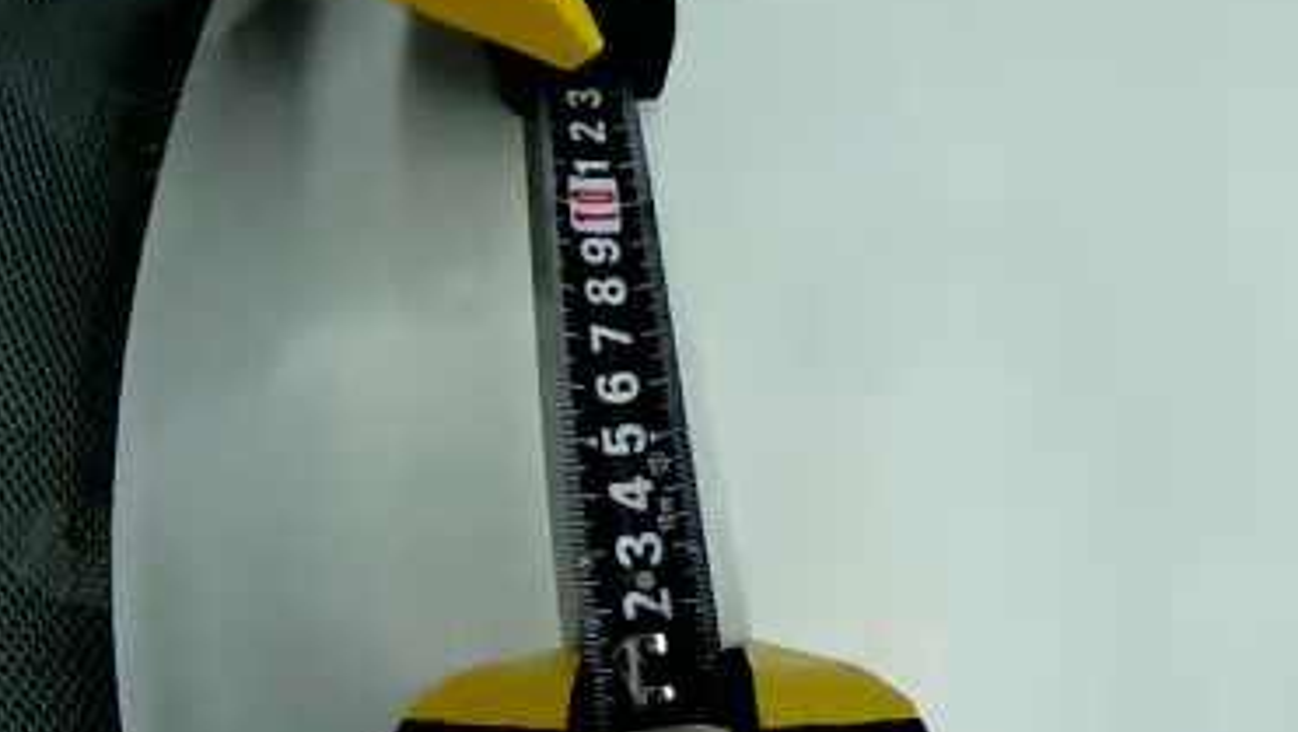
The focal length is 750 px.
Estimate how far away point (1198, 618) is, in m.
0.117
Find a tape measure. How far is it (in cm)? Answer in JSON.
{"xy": [624, 492], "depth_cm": 12.4}
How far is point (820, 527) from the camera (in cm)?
13.3
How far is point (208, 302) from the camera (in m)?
0.158
